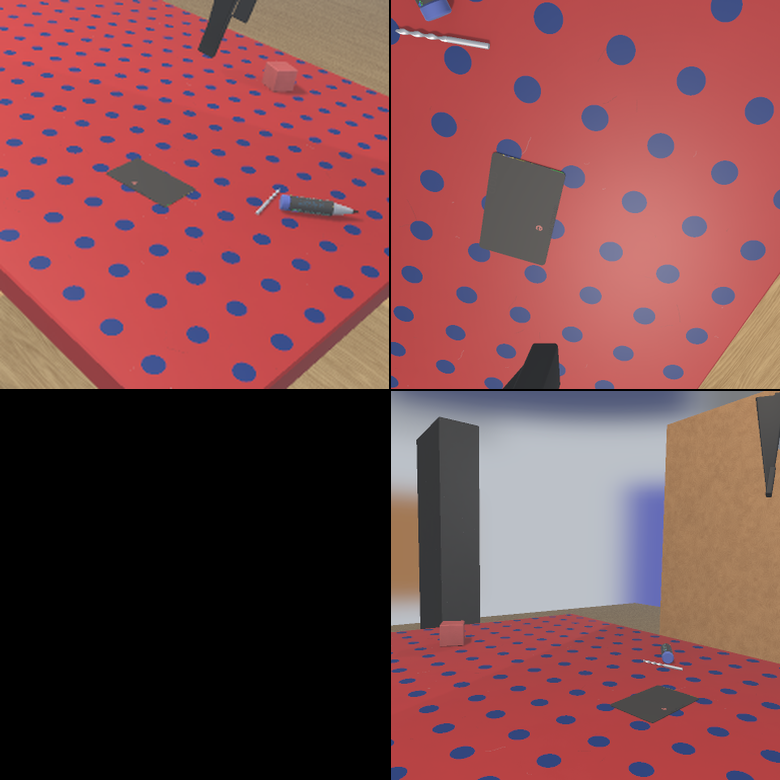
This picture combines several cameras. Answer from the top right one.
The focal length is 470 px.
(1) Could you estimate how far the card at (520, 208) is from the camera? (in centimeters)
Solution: 35.6 centimeters
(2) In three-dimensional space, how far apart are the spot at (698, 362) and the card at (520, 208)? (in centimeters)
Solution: 20.3 centimeters
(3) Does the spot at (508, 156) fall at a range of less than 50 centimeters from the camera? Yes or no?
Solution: Yes
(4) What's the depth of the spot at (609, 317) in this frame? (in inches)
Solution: 15.4 inches
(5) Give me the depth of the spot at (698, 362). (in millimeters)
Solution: 396 millimeters
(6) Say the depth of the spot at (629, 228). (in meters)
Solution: 0.347 meters
